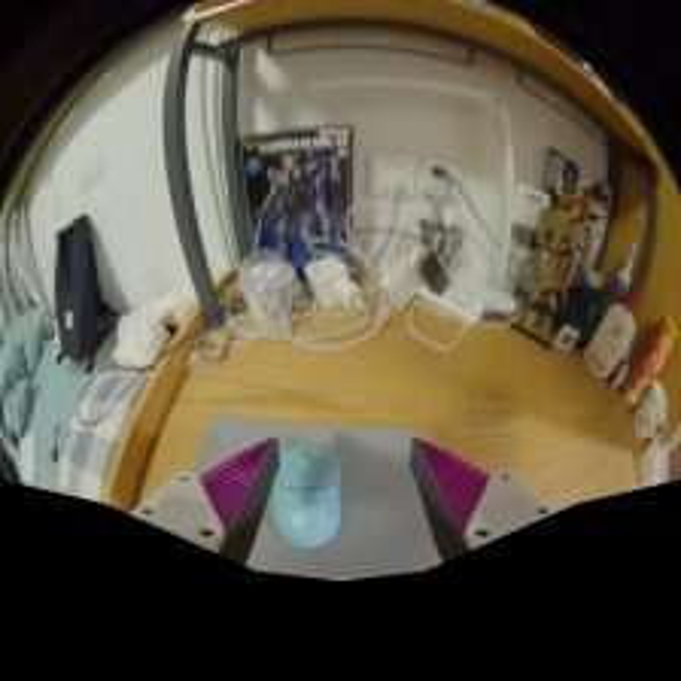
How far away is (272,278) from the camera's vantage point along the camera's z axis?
386mm

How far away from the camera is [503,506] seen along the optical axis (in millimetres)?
70

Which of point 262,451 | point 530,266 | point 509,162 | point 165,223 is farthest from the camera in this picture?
point 165,223

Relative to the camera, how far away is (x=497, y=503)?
0.074 m

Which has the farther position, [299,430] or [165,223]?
[165,223]

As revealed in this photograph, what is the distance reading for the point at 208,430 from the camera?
29.1 centimetres

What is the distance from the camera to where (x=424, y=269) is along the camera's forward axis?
1.336 feet

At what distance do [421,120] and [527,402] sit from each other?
1.660ft

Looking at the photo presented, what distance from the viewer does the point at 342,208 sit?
1.351 ft

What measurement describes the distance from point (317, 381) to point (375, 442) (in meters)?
0.113

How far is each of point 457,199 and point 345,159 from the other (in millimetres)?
240

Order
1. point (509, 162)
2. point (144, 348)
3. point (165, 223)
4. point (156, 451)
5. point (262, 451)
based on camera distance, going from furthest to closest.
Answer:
1. point (165, 223)
2. point (144, 348)
3. point (509, 162)
4. point (156, 451)
5. point (262, 451)

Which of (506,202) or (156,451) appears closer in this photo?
(156,451)

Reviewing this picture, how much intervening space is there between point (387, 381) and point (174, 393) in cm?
30.7

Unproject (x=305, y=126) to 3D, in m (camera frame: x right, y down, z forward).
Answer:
(-0.066, -0.394, 0.368)

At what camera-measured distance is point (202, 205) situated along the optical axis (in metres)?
0.454

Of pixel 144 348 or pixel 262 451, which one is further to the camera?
pixel 144 348

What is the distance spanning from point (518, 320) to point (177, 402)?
599 millimetres

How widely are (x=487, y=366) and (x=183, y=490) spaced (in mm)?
401

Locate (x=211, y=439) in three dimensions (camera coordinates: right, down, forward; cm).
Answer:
(-15.9, 12.2, 28.1)

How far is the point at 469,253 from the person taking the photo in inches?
20.24

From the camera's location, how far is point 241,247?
19.32 inches

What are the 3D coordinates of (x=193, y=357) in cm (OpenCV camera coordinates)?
(-22.8, 2.7, 36.4)
